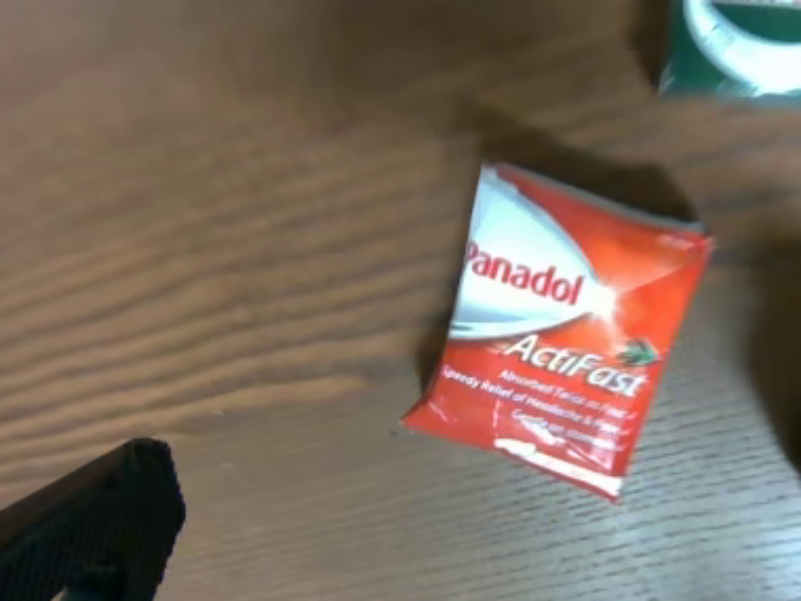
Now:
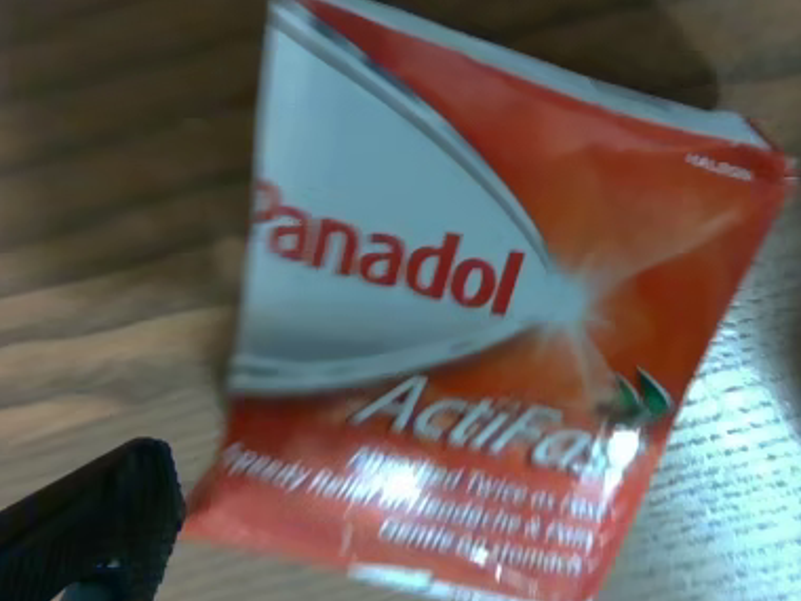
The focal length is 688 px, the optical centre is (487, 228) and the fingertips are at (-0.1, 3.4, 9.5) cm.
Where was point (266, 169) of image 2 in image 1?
[474, 236]
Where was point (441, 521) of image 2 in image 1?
[541, 414]
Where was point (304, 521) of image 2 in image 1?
[475, 408]
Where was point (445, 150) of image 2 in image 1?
[551, 230]
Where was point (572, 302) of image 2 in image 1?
[606, 301]
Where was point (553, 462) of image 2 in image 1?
[597, 384]
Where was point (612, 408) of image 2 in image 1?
[626, 355]
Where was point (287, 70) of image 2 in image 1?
[486, 196]
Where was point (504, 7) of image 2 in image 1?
[585, 172]
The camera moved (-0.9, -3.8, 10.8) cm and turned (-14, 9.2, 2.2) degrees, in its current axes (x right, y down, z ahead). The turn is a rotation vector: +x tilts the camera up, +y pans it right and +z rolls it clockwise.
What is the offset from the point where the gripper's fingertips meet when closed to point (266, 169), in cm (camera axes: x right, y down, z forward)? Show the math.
Same point in image 1: (474, 236)
Lens distortion: small
Without the rotation = (474, 236) rotated by (14, -9.2, -2.2) degrees = (357, 66)
Parallax in y = 66 - 169 = -103 px
Pixels from centre = 66 - 228 = -162 px
Depth = (focal length × move down - pixels from centre × move ahead) / parallax = (688 × (-3.8) - (-162) × 10.8) / (-103) = (-2614.4 - (-1749.6)) / (-103) = -864.8 / (-103) = 8.4 cm
Right of the camera = (x - centre x) × depth / focal length = (266 - 487) × 8.4 / 688 = -2.7 cm
Down from the camera = (y - centre y) × depth / focal length = (169 - 228) × 8.4 / 688 = -0.7 cm
From the fingertips = (right, down, depth) - fingertips = (-2.7, -0.7, 8.4) - (-0.1, 3.4, 9.5) = (-2.6, -4.1, -1.1) cm
If I closed now, would that point be between the fingertips? no
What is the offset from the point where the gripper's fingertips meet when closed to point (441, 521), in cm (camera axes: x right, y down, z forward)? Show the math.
Same point in image 1: (541, 414)
Lens distortion: small
Without the rotation = (541, 414) rotated by (14, -9.2, -2.2) degrees = (434, 241)
Parallax in y = 241 - 521 = -280 px
Pixels from centre = 241 - 228 = 13 px
Depth = (focal length × move down - pixels from centre × move ahead) / parallax = (688 × (-3.8) - 13 × 10.8) / (-280) = (-2614.4 - 140.4) / (-280) = -2754.8 / (-280) = 9.8 cm
Right of the camera = (x - centre x) × depth / focal length = (441 - 487) × 9.8 / 688 = -0.7 cm
Down from the camera = (y - centre y) × depth / focal length = (521 - 228) × 9.8 / 688 = 4.2 cm
From the fingertips = (right, down, depth) - fingertips = (-0.7, 4.2, 9.8) - (-0.1, 3.4, 9.5) = (-0.6, 0.8, 0.3) cm
If I closed now, would that point be between the fingertips? yes
